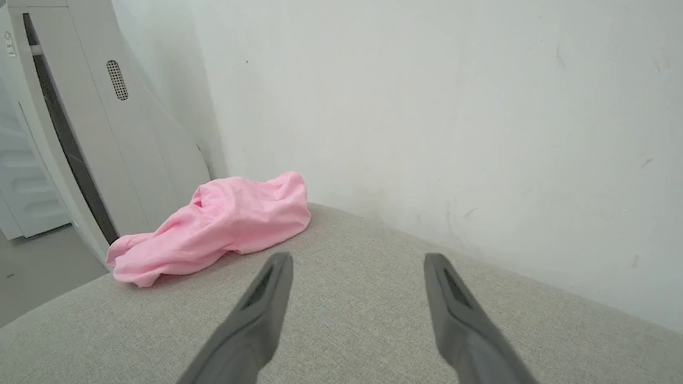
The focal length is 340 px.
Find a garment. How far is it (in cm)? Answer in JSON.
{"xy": [217, 223], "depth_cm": 39.4}
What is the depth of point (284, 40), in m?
0.674
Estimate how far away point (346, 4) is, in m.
0.554
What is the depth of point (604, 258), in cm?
45.2
